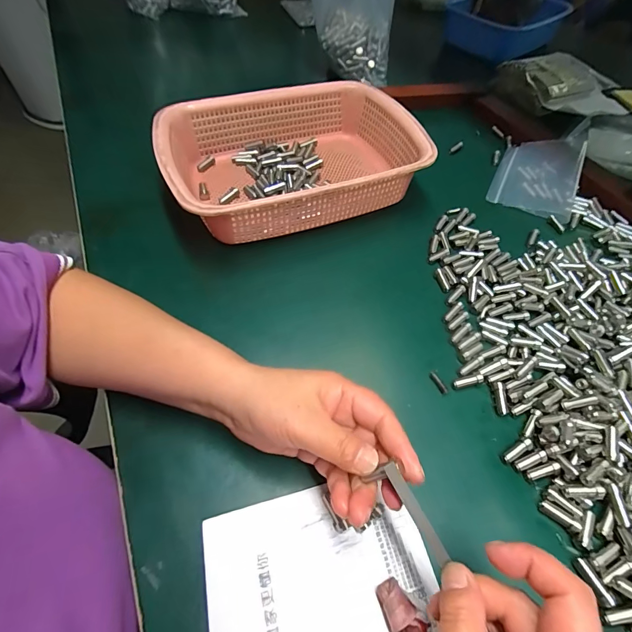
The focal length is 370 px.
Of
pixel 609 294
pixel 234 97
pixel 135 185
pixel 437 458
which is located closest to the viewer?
pixel 437 458

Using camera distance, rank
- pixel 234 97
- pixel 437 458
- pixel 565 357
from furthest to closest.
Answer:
1. pixel 234 97
2. pixel 565 357
3. pixel 437 458

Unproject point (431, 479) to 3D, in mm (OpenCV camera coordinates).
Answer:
(91, 127, 290)

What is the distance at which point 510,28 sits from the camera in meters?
0.670

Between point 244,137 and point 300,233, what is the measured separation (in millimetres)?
205

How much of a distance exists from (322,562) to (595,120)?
0.737 m

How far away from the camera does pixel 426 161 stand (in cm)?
39.5

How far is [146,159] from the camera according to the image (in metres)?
0.546

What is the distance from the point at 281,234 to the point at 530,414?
0.310 m

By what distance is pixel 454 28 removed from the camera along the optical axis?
729 mm

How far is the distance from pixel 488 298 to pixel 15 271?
40.3 cm

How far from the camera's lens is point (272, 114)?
1.682ft

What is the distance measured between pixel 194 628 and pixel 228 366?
0.154 metres

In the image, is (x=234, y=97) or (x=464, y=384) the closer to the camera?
(x=464, y=384)

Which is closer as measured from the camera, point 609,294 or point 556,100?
point 609,294

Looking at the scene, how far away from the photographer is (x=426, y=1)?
2.880 feet

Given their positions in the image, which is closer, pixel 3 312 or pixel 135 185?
pixel 3 312

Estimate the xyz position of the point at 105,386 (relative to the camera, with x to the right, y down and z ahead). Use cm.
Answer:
(-16.2, 5.4, 30.5)

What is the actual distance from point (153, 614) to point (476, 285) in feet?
1.205

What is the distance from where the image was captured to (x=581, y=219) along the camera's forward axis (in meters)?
0.445

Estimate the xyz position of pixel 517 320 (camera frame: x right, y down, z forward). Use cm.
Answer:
(20.3, 0.4, 35.8)

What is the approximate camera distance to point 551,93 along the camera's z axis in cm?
58.4

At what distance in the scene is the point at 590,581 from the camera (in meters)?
0.237
